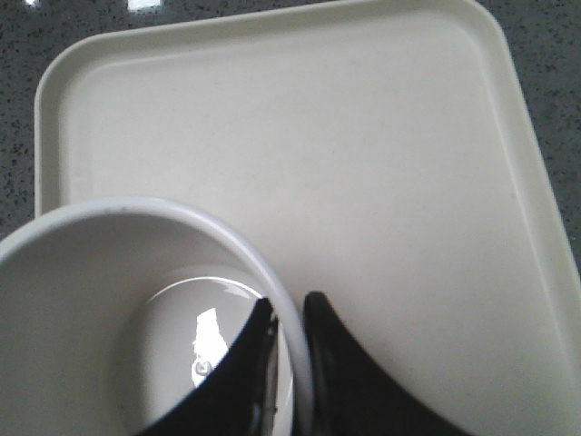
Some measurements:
which is deeper the point at (x=542, y=320) or the point at (x=388, y=401) -> the point at (x=542, y=320)
Seen from the camera, which is farther off, the point at (x=299, y=181) or the point at (x=20, y=297)? -> the point at (x=299, y=181)
What's the z-distance of the point at (x=162, y=119) from the camera? -> 21.9 centimeters
Measured from the camera, is the point at (x=73, y=173) farther than the point at (x=153, y=202)? Return a boolean. -> true
Could you work out the distance between the point at (x=388, y=401) and the point at (x=162, y=119)? -> 18.4 centimeters
